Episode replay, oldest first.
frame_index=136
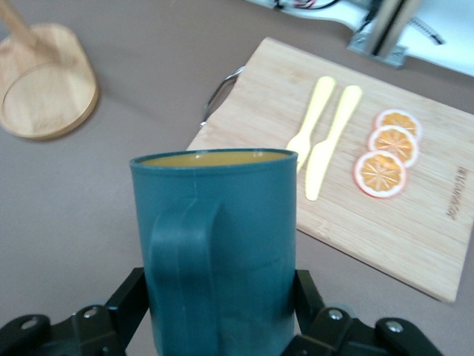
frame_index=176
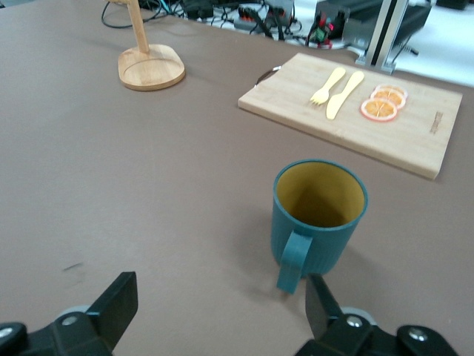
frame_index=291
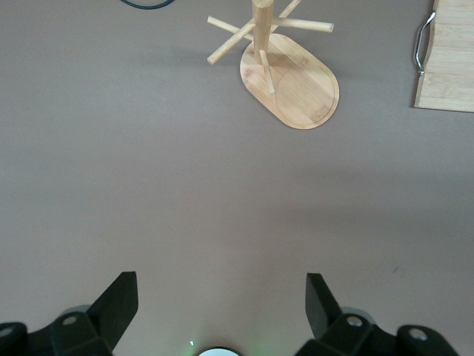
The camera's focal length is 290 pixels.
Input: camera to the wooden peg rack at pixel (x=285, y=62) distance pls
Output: 57.2 cm
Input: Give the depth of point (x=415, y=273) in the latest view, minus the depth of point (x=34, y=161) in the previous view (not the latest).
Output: 21.6 cm
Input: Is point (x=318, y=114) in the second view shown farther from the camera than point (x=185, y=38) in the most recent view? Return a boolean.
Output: false
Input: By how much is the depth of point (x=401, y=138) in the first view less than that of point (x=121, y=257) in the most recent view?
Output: 33.6 cm
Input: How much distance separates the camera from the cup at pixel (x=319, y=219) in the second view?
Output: 32.6 cm
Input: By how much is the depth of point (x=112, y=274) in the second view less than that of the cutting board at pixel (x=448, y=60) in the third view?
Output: 24.5 cm
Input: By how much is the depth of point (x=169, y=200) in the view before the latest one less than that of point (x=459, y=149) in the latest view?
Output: 22.0 cm
